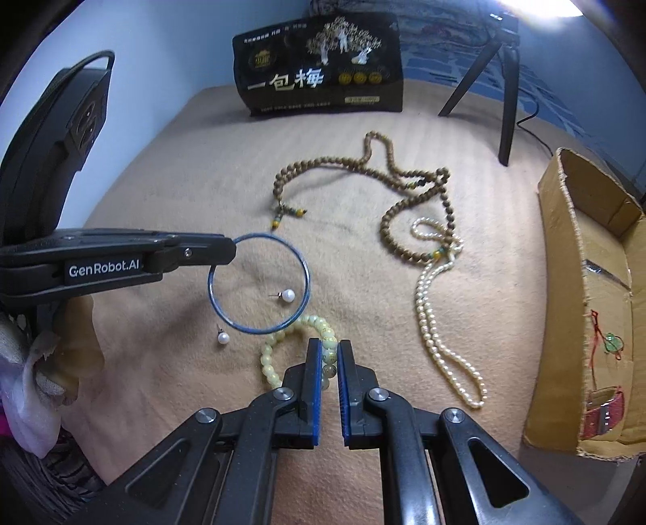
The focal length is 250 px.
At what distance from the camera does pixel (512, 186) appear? That's 20 cm.
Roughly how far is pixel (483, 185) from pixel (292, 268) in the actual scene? Around 20 cm.
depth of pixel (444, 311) Around 16 cm.
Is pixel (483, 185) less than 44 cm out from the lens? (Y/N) Y
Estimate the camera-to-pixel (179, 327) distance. Its depth is about 18 cm.
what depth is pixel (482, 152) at That's 23 cm.
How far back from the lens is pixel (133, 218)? 27 cm, roughly.
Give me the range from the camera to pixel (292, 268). Approximately 19 cm.
